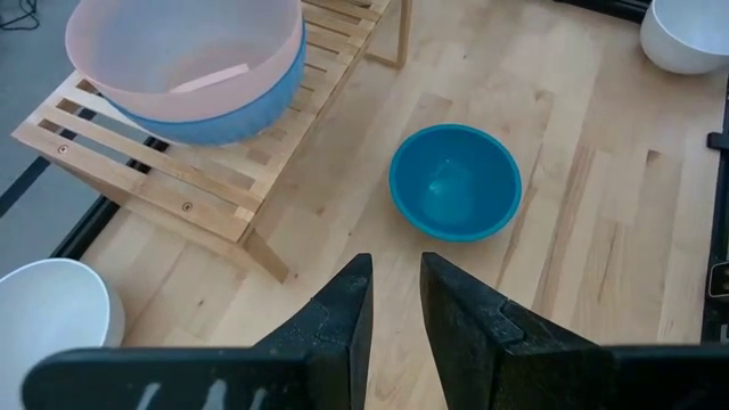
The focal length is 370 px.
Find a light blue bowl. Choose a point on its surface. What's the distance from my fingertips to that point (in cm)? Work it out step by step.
Where the fingertips would meet: pixel (401, 273), depth: about 11.0 cm
Light blue bowl: pixel (453, 170), depth: about 49.6 cm
Ahead = object depth - fingertip depth = 49.6 - 11.0 = 38.6 cm
Right of the fingertips: about 10.6 cm
Down from the fingertips: about -7.1 cm
Straight-line distance = sqrt(ahead^2 + right^2 + down^2) = sqrt(38.6^2 + 10.6^2 + (-7.1)^2) = 40.7 cm
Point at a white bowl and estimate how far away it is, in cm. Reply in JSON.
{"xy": [62, 311], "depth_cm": 42.0}
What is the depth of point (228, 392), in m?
0.036
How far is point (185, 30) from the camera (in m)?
0.336
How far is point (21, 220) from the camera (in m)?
1.401
